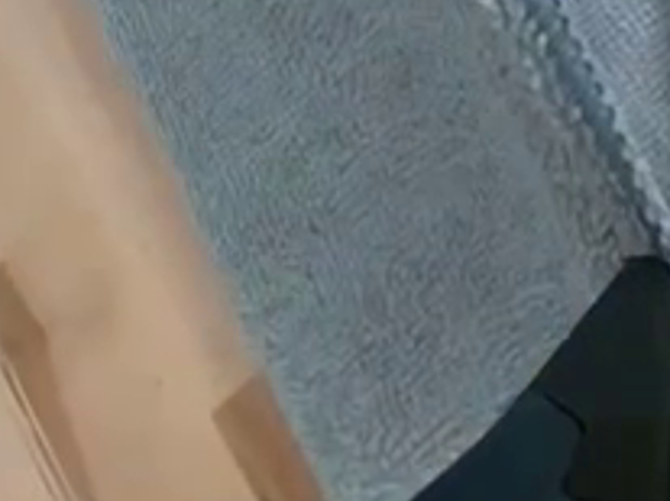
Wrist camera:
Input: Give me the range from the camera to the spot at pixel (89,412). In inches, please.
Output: ~10.4 in
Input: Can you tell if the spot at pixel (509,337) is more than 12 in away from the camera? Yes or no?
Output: no
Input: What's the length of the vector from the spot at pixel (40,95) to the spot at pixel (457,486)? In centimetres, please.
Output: ~22.6 cm
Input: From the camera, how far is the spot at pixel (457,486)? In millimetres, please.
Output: ~63 mm
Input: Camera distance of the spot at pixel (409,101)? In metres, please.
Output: ~0.209 m
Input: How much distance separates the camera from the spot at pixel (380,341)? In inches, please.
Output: ~8.5 in
